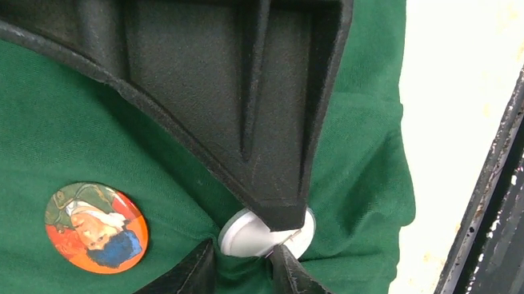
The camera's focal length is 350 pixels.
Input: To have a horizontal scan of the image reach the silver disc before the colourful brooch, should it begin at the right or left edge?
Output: right
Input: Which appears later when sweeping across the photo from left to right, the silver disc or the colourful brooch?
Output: the silver disc
